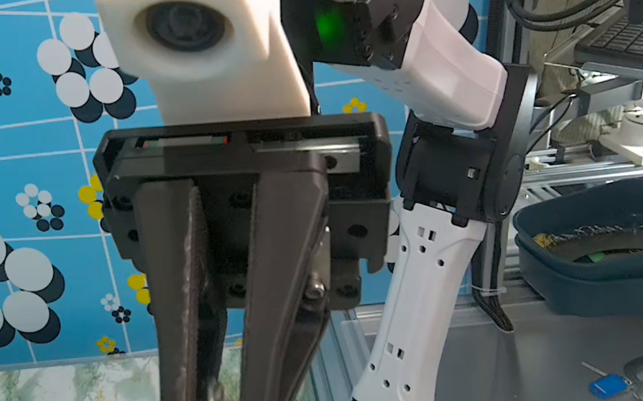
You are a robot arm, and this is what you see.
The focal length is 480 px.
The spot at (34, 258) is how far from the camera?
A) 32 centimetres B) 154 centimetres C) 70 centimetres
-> C)
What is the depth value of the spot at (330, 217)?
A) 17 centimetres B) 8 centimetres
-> A)
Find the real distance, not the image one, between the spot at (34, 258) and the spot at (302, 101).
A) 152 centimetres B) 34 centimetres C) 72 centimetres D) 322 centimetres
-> C)
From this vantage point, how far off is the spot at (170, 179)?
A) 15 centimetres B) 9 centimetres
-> A)
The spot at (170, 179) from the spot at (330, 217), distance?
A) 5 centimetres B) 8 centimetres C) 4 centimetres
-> A)
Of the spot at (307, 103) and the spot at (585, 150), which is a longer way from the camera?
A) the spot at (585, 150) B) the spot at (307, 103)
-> A)
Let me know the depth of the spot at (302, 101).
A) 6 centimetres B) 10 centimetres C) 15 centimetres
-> C)
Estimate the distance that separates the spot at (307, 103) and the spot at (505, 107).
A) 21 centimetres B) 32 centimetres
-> B)
